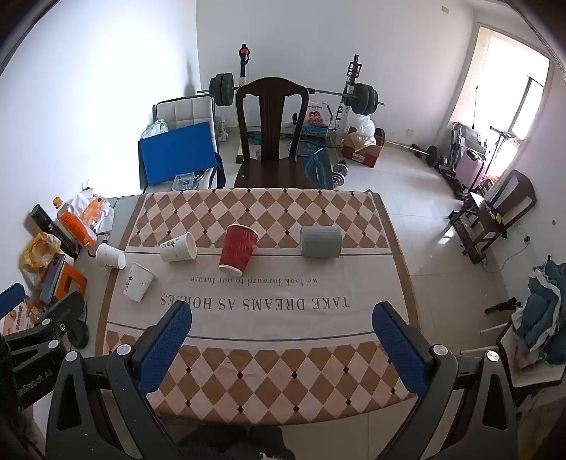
Find the distance between the red cup at (237, 255) and the camera.
=> roughly 52.0cm
How much distance lies between the red cup at (237, 255) and the surface at (363, 377), point to point?
=> roughly 43.1cm
Which one is less deep in the scene, the surface at (363, 377) or the surface at (235, 90)?
=> the surface at (363, 377)
Judging from the image, how far is the surface at (295, 329) from the surface at (392, 398)?
=> roughly 32.1cm
